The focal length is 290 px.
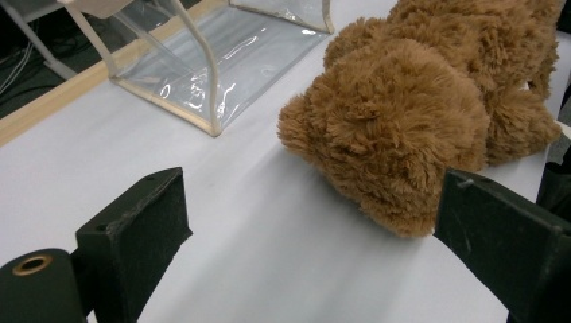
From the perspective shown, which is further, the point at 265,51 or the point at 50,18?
the point at 50,18

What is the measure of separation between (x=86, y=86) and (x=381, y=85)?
40.3 cm

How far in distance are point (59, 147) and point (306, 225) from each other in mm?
300

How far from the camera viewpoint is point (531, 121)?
0.704ft

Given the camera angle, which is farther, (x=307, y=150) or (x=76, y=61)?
(x=76, y=61)

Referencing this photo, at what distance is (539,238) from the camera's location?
0.062 meters

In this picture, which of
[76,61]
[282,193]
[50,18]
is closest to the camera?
[282,193]

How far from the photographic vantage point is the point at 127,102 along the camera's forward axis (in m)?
0.372

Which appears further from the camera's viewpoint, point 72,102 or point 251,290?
point 72,102

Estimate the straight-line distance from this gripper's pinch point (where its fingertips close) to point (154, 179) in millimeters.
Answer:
56

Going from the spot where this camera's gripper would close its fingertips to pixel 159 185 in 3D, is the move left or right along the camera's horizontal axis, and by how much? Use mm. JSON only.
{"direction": "left", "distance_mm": 45}

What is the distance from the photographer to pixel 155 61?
16.57 inches

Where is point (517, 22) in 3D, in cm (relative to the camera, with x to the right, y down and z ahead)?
(15.9, -9.4, 19.7)

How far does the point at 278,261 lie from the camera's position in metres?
0.238

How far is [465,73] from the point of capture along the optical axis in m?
0.191

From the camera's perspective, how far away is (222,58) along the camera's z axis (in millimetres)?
410

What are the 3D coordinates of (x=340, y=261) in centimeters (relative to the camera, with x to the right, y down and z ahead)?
(4.5, 8.1, 23.4)

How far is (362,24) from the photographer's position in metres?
0.266

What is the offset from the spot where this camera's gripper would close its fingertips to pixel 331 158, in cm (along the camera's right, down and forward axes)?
(2.2, -0.9, 8.5)

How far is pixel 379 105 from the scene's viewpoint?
171mm

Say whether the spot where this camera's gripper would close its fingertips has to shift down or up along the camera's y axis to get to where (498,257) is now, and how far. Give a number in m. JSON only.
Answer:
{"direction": "down", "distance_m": 0.018}

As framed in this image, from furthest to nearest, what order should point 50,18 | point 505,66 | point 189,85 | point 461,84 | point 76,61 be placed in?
point 50,18, point 76,61, point 189,85, point 505,66, point 461,84

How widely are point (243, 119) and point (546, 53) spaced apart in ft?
0.908

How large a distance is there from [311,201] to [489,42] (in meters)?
0.178

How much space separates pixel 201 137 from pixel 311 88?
0.157 metres

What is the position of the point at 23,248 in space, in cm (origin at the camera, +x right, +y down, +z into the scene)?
(-23.7, 8.0, 26.3)

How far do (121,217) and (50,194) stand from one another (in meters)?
0.310
